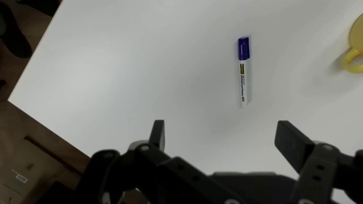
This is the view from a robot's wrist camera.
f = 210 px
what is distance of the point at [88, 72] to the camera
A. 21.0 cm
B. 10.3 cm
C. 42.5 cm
C
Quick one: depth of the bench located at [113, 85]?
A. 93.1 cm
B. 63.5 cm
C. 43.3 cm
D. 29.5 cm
C
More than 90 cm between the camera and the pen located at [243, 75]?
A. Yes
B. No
B
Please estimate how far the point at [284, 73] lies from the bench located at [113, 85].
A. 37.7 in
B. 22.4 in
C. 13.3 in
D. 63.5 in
C
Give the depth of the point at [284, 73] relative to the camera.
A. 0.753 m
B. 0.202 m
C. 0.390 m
C
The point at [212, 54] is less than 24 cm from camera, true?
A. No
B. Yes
A
